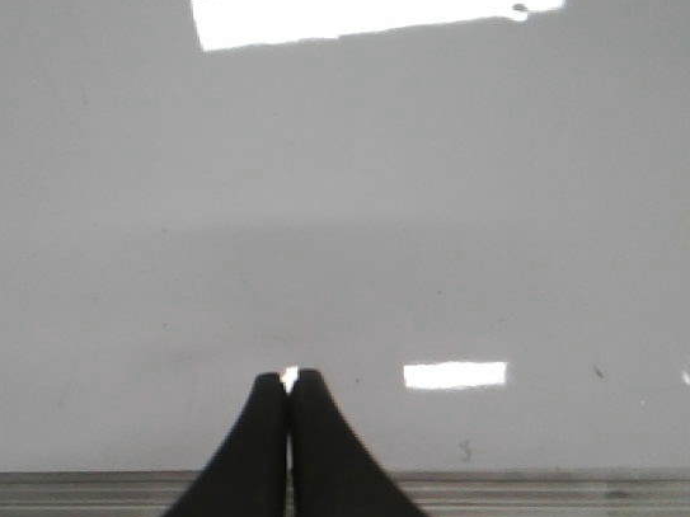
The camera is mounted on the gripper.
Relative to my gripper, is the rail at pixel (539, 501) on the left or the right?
Right.

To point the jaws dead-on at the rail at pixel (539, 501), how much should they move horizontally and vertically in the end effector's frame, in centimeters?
Right by 6.4 cm, down by 4.7 cm.

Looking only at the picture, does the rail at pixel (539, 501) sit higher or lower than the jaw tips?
Lower.

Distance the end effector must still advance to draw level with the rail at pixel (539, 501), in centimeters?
About 2.9 cm.

